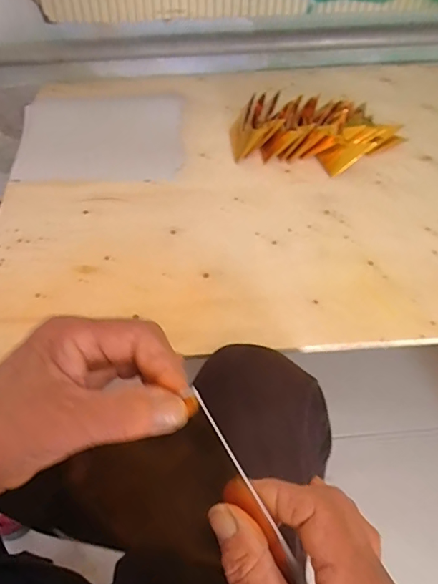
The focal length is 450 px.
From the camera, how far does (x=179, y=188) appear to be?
70.6cm

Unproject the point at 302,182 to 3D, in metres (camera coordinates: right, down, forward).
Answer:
(0.129, -0.169, 0.704)

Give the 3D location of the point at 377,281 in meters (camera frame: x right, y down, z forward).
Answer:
(0.201, -0.013, 0.577)

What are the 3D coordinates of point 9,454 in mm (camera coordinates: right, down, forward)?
(-86, 66, 186)

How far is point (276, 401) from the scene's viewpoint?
1.396ft

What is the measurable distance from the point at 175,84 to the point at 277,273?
19.59 inches

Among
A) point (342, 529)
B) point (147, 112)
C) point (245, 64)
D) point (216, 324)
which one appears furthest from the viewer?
point (245, 64)

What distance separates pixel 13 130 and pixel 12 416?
970 millimetres

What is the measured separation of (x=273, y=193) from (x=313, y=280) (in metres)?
0.178

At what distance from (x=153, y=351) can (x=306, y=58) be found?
889 mm

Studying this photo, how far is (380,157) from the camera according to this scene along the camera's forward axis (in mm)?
730

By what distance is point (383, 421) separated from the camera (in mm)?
879

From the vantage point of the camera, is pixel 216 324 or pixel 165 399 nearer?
pixel 165 399

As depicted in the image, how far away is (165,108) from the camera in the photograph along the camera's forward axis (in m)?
0.817

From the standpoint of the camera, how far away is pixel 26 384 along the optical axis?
197 mm

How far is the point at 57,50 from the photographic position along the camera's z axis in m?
0.827

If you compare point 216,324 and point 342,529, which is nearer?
point 342,529

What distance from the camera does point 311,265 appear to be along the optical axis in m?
0.595

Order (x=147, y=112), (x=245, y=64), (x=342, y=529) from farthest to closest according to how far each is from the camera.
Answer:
(x=245, y=64) > (x=147, y=112) > (x=342, y=529)

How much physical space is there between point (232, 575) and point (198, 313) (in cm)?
36.5

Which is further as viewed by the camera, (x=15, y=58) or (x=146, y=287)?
(x=15, y=58)

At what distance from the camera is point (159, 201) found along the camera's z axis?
684 mm

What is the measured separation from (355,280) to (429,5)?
0.594 meters
